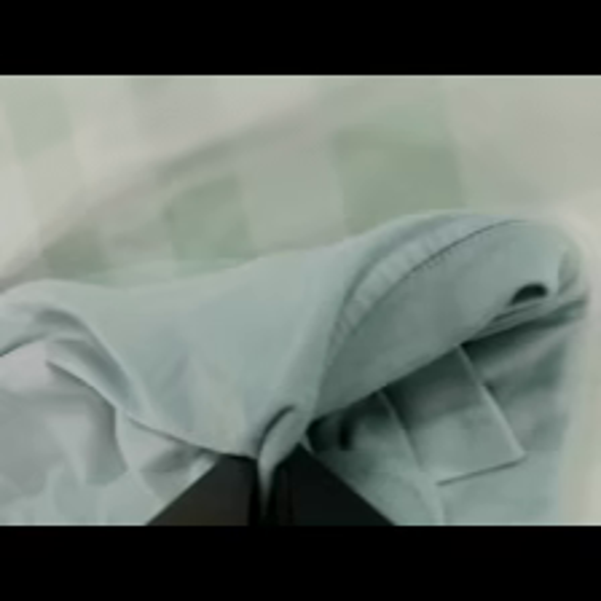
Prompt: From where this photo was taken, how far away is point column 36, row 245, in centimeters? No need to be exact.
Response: 29 centimeters

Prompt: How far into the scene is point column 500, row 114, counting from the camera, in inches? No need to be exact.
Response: 7 inches

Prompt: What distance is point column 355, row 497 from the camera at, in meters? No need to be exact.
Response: 0.15 meters

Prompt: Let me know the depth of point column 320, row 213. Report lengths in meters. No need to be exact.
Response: 0.21 meters

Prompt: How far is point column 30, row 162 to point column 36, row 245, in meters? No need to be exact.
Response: 0.04 meters

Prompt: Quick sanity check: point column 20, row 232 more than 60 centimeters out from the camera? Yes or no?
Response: no

